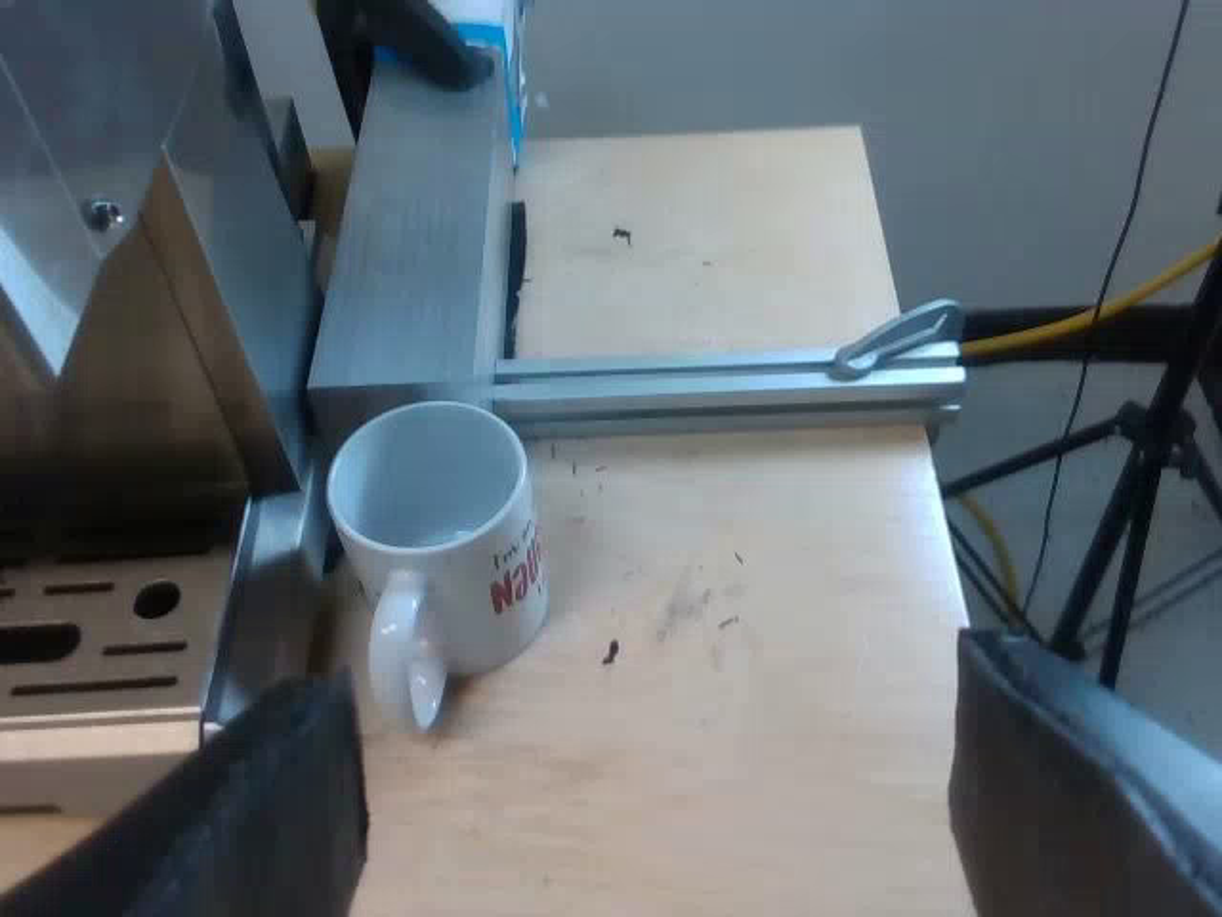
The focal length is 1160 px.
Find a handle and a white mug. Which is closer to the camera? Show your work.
Handle: pixel (405, 650), depth ≈ 45.0 cm
White mug: pixel (430, 501), depth ≈ 53.6 cm
Depths: 45.0 < 53.6
Answer: handle
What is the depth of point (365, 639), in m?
0.54
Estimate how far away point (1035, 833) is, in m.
0.10
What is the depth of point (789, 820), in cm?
47.4
